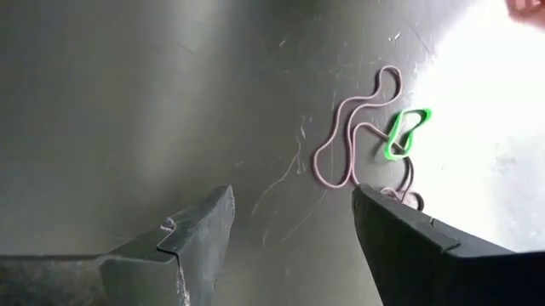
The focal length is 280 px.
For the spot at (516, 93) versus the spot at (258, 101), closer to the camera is the spot at (258, 101).
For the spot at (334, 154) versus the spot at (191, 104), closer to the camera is the spot at (191, 104).
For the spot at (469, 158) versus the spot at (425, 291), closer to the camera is the spot at (425, 291).
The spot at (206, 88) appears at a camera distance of 21.2 cm.
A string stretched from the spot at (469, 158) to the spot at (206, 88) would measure 27.7 cm.
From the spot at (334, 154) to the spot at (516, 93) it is 28.1 cm.
